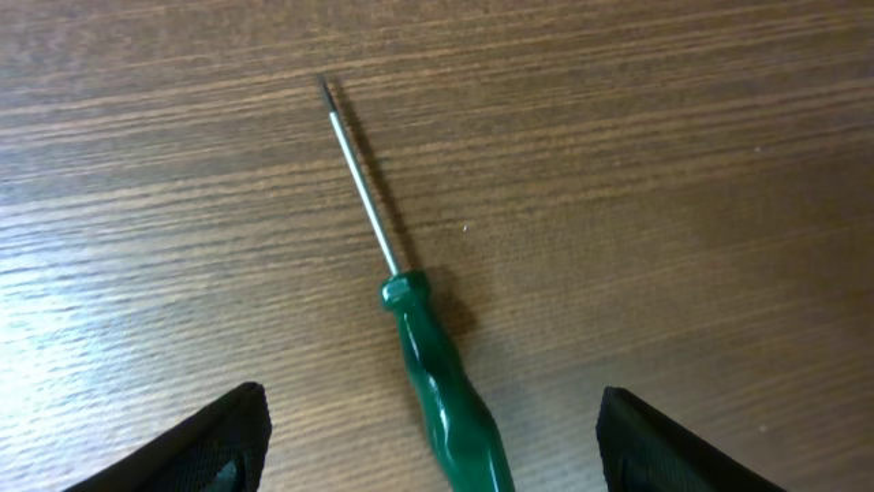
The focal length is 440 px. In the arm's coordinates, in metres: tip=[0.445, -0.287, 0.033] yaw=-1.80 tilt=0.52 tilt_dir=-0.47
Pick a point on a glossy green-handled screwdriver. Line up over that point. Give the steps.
Glossy green-handled screwdriver: pixel (459, 422)
Going straight down, the gripper lands at: (417, 374)
Offset right in the picture ≈ 0.011 m
Offset up in the picture ≈ -0.012 m
Picture right, in the arm's axes = (cos(yaw), sin(yaw)) = (cos(-1.80), sin(-1.80)) = (-0.227, -0.974)
Picture up, in the arm's axes = (-sin(yaw), cos(yaw)) = (0.974, -0.227)
Move = offset right * picture right + offset up * picture up = 0.011 * (-0.227, -0.974) + (-0.012) * (0.974, -0.227) = (-0.014, -0.008) m
New position = tip + move = (0.445, -0.287) + (-0.014, -0.008) = (0.431, -0.295) m
Length of the move = sqrt((-0.014)^2 + (-0.008)^2) = 0.016 m
Lined up to begin with (within 0.02 m)? 0.016 < 0.02, so yes
